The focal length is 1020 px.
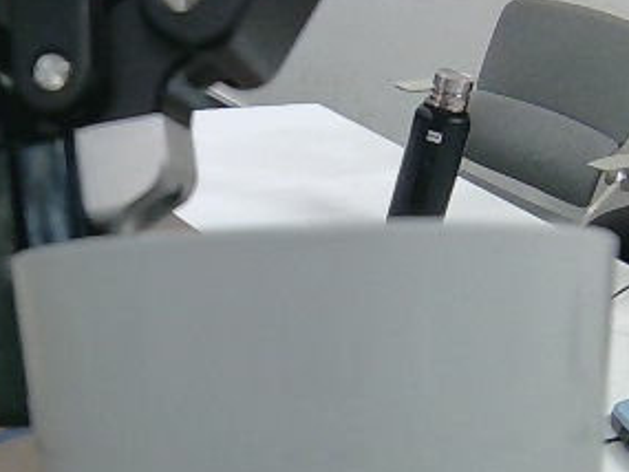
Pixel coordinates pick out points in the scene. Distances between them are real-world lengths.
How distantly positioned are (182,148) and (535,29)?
251.8 cm

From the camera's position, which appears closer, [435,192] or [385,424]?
[385,424]

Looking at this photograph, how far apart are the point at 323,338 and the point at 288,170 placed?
1.371m

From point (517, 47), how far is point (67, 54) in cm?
254.3

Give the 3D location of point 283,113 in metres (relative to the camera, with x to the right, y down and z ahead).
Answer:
(-0.053, -0.204, 1.731)

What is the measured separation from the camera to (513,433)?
13.6cm

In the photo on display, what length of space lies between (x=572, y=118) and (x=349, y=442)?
2.522 metres

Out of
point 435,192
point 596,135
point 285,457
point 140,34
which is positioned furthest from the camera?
point 596,135

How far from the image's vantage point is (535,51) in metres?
2.604

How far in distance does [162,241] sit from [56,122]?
0.224 ft

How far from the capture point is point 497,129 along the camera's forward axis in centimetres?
262.0

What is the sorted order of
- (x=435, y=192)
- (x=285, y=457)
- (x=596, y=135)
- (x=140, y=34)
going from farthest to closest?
(x=596, y=135), (x=435, y=192), (x=140, y=34), (x=285, y=457)

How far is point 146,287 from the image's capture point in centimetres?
13.1

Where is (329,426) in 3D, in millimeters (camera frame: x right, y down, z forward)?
(2, 24, 127)

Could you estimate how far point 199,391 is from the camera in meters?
0.128

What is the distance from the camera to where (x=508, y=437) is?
0.136m

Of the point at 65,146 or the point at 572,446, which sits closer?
the point at 572,446

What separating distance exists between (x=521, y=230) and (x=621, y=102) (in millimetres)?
2466

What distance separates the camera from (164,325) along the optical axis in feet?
0.425

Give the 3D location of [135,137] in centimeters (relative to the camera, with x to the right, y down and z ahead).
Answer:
(-3.3, -1.8, 18.9)

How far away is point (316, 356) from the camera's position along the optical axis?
5.02 inches

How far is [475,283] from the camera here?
13.2cm
